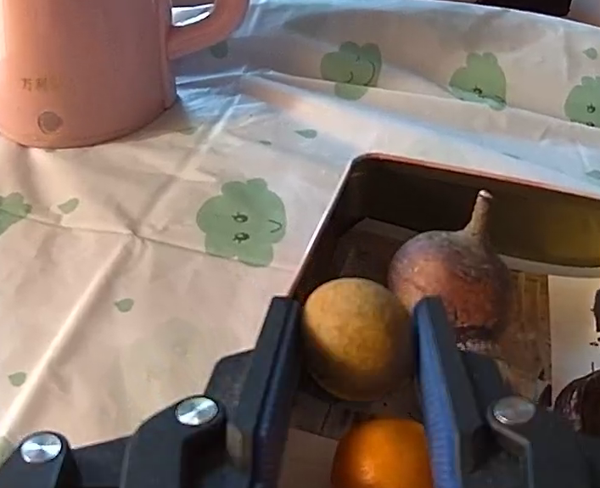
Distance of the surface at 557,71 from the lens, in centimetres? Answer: roughly 34.3 cm
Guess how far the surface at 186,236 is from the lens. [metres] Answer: roughly 0.241 m
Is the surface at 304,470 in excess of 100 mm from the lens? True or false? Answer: true
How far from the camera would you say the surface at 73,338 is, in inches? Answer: roughly 7.6 in
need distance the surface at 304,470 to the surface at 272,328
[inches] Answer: roughly 2.9 in
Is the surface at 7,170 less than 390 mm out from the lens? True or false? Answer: true
